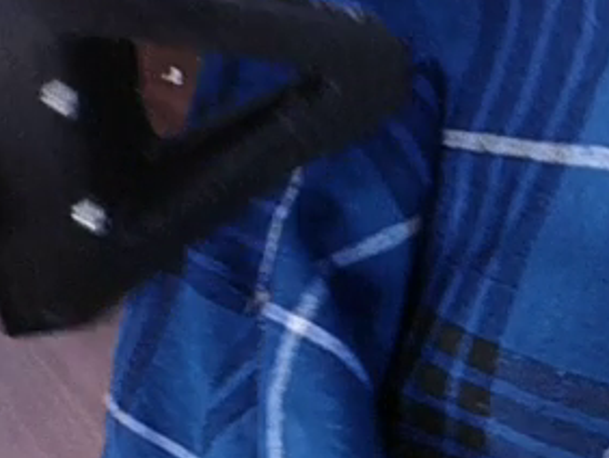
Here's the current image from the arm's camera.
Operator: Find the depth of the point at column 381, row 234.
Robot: 153 millimetres
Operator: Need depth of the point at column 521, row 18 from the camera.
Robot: 143 millimetres
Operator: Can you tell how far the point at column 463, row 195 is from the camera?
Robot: 146 millimetres
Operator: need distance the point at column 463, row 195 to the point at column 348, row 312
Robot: 34 millimetres
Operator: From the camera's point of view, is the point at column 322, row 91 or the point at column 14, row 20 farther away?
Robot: the point at column 322, row 91
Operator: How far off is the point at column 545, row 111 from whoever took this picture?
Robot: 134 millimetres
